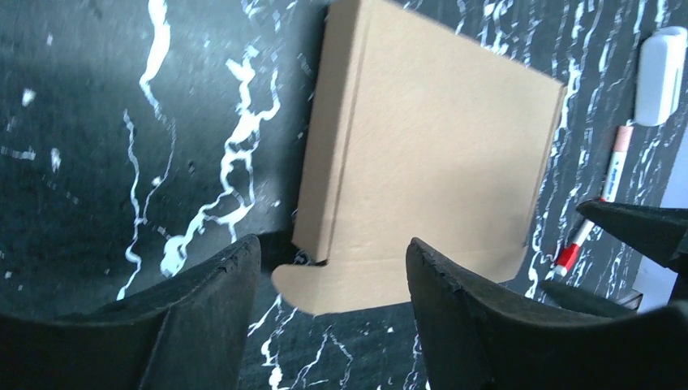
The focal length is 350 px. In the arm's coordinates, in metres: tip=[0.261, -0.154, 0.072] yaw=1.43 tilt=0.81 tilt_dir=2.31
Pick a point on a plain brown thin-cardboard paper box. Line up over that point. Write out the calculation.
Plain brown thin-cardboard paper box: pixel (436, 114)
Spot straight below the gripper: (276, 205)
Gap right in the picture ≈ 0.084 m
Gap up in the picture ≈ 0.049 m
Picture right, in the arm's axes = (cos(yaw), sin(yaw)) = (cos(1.43), sin(1.43)) = (0.140, 0.990)
Picture up, in the arm's axes = (-sin(yaw), cos(yaw)) = (-0.990, 0.140)
Move = gap right × picture right + gap up × picture up = 0.084 × (0.140, 0.990) + 0.049 × (-0.990, 0.140) = (-0.037, 0.090) m
New position = tip + move = (0.261, -0.154) + (-0.037, 0.090) = (0.224, -0.064) m
Distance to move = √((-0.037)² + 0.090²) = 0.097 m
Lined up already (within 0.02 m)? 0.097 ≥ 0.02, so no
